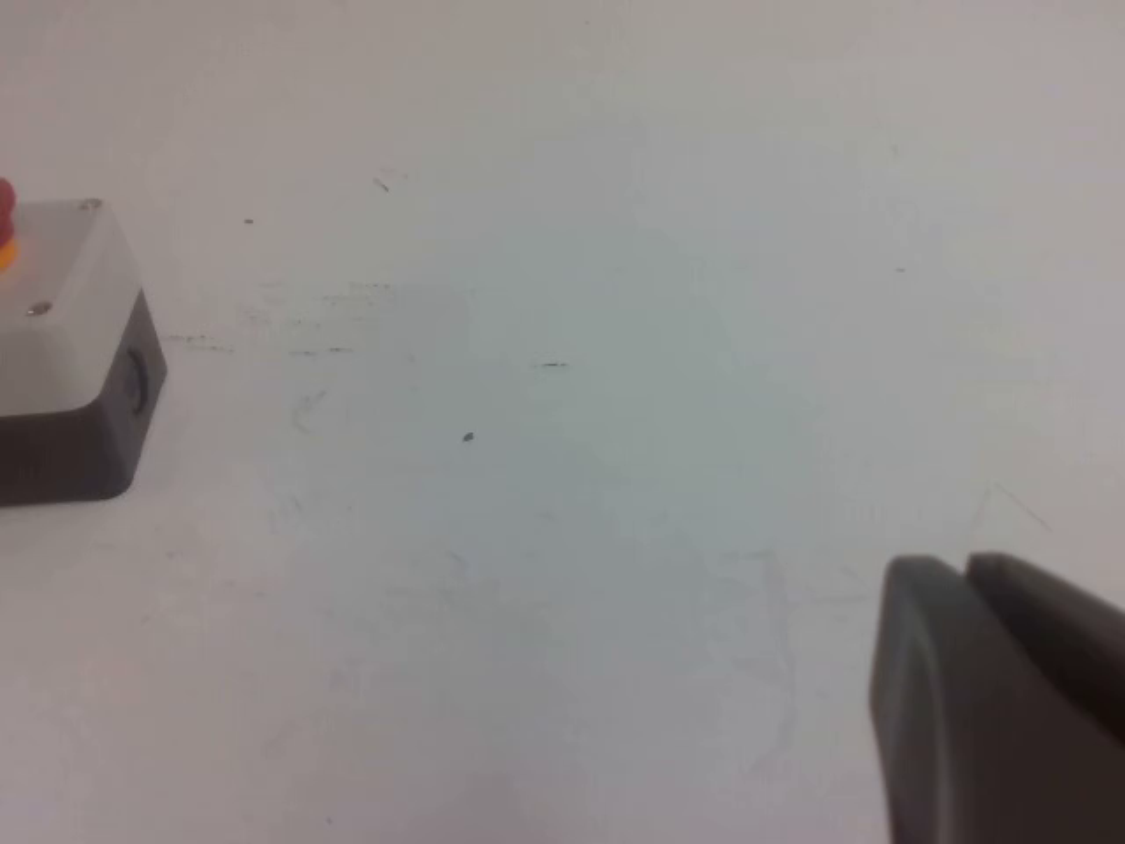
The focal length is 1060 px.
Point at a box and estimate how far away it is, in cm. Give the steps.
Pixel: (71, 352)
Endpoints: (83, 199), (83, 500)
Apparent span = 500 - 199 = 301 px
True span ≈ 9.1 cm
Depth = focal length * true span / apparent span = 1060 * 9.1 / 301 = 32.0 cm
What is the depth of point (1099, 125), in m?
0.470
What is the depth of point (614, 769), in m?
0.245
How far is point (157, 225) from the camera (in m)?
0.449
